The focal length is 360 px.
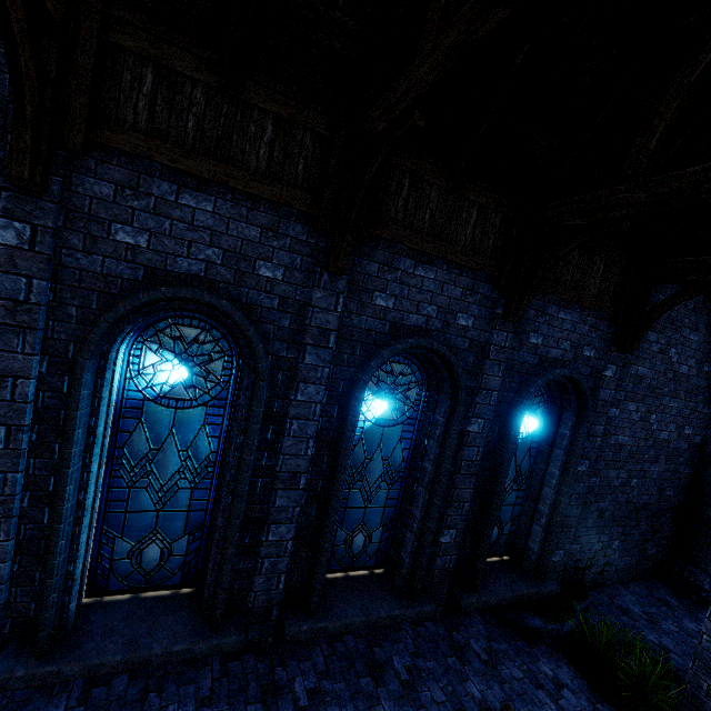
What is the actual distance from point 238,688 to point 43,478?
346 cm

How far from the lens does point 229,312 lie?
12.7ft

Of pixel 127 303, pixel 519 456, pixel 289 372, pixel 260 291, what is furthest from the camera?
pixel 519 456

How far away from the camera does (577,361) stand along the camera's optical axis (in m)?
6.59

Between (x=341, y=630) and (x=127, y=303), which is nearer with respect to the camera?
(x=127, y=303)

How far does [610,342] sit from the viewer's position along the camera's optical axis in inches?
271

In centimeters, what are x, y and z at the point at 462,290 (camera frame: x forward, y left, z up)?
(534, -161, 98)

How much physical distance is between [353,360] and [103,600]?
435 centimetres

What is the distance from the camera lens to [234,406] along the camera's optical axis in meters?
4.64

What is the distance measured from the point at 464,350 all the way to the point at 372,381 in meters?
1.52

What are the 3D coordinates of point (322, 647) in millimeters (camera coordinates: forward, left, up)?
(5234, 483, -4294)

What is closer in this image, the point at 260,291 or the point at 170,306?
the point at 170,306

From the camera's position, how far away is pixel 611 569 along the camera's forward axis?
8.23m

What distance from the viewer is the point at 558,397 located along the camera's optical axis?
6.98m

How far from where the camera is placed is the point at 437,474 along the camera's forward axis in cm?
555

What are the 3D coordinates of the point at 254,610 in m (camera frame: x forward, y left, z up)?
(4.82, 1.36, -3.46)

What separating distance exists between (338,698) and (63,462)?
441 centimetres

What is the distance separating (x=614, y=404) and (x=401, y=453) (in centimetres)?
477

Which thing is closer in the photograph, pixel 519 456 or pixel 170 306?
pixel 170 306

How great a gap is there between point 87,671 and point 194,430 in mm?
2678

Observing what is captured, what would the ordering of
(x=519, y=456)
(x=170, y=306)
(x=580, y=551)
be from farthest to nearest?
1. (x=580, y=551)
2. (x=519, y=456)
3. (x=170, y=306)

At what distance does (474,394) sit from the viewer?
227 inches

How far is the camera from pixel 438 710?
4691mm
